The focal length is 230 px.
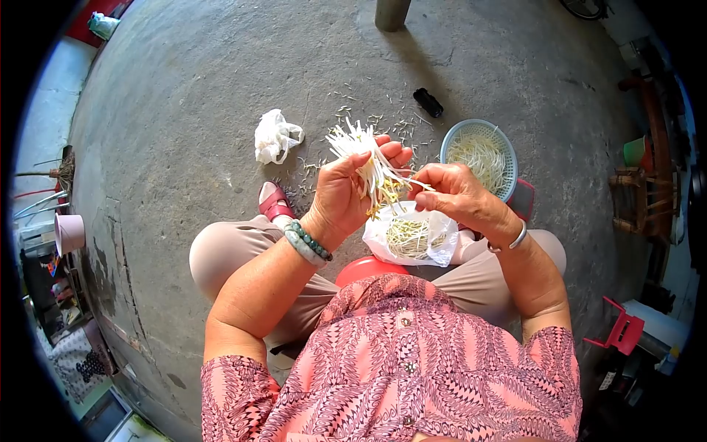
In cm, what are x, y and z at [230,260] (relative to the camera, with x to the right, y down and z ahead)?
(-17.4, 5.8, 26.1)

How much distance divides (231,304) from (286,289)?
7.4 cm

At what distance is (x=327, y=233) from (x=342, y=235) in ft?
0.064

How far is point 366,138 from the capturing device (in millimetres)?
285

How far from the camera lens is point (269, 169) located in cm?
70.5

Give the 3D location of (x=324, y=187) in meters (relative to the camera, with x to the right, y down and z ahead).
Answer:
(-0.041, -0.032, 0.251)

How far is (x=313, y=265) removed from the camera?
0.859 ft

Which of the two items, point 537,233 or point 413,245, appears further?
point 413,245

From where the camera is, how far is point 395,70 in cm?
67.9

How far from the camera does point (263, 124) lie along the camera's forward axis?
663 mm

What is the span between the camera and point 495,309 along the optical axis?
36.1cm

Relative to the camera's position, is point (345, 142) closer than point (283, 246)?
No

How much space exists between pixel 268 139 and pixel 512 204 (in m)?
0.921

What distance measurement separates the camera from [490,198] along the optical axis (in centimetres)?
23.6

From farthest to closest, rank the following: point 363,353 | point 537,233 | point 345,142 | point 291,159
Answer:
1. point 291,159
2. point 537,233
3. point 345,142
4. point 363,353

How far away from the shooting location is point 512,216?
23.3cm

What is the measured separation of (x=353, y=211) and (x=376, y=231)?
0.399m

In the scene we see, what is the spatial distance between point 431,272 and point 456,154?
0.399 meters

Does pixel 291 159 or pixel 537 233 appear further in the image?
pixel 291 159

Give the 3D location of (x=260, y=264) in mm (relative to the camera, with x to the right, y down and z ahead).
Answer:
(-120, 58, 250)

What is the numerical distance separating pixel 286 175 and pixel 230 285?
1.707ft

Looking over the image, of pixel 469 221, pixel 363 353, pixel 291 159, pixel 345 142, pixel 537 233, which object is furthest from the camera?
pixel 291 159

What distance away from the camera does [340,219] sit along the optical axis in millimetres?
265
